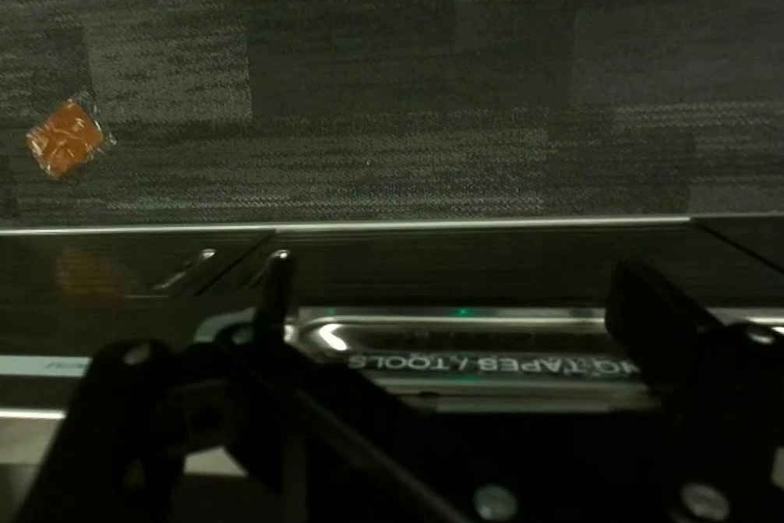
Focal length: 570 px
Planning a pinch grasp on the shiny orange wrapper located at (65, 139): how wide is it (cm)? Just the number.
11.8

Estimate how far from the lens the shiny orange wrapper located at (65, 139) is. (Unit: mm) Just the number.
1152

